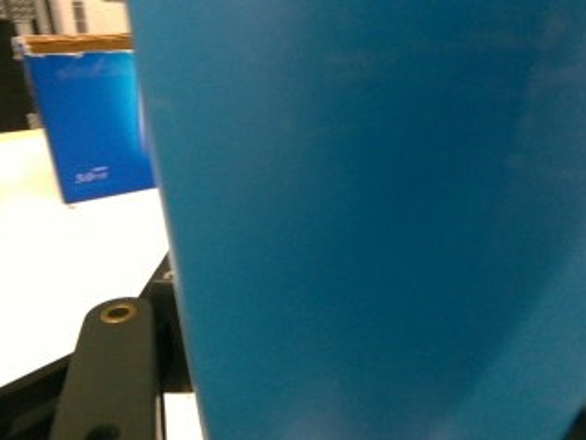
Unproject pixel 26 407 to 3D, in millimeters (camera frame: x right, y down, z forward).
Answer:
(-48, 33, 69)

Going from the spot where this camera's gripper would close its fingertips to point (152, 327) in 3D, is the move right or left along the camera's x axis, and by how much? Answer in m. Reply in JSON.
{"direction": "left", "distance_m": 0.032}

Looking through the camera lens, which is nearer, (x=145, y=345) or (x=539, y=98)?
(x=539, y=98)

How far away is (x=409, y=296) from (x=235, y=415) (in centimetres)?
3.7

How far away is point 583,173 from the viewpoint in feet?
0.145

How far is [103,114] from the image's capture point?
419 millimetres

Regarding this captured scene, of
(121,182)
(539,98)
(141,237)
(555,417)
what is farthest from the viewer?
(121,182)

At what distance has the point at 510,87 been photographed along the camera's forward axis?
0.133ft

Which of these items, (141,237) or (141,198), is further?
(141,198)

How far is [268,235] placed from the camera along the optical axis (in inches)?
1.97

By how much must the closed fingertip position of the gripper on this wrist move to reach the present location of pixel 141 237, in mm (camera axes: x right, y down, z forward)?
(-164, 12, 299)

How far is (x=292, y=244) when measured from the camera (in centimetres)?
5.0

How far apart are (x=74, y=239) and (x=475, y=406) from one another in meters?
0.421

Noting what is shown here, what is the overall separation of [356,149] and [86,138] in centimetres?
44.9

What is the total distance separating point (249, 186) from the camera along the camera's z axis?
4.7cm

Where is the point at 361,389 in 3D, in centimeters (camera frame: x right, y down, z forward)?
(1.0, 2.6, 6.1)

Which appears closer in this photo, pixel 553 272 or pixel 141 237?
pixel 553 272

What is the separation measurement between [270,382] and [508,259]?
39 mm

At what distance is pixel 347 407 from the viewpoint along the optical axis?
6.3 cm

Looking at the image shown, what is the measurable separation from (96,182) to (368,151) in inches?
18.58

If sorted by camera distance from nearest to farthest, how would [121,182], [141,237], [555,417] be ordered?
[555,417] → [141,237] → [121,182]

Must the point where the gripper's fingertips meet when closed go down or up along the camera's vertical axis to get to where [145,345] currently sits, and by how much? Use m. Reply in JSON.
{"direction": "down", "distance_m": 0.017}

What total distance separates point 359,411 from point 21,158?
61.5cm

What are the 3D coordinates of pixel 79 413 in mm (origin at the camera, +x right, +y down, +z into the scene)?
(-32, 29, 57)

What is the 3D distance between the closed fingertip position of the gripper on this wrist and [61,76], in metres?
0.384

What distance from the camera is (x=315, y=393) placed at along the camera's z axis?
0.062m

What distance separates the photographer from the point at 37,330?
0.303m
